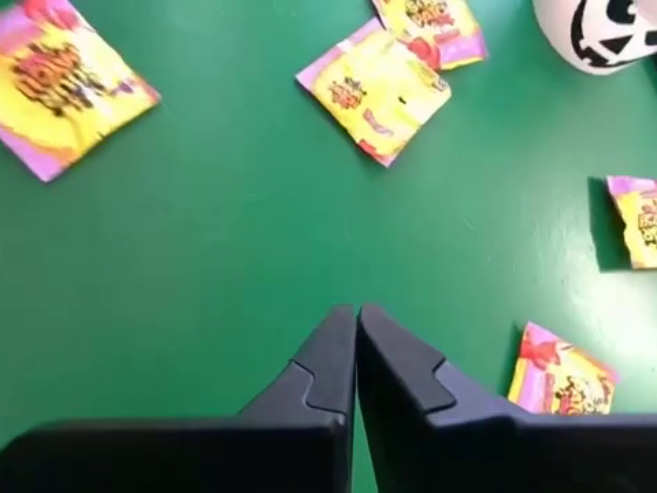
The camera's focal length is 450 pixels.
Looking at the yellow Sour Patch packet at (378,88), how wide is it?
77 millimeters

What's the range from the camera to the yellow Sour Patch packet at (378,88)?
289 millimeters

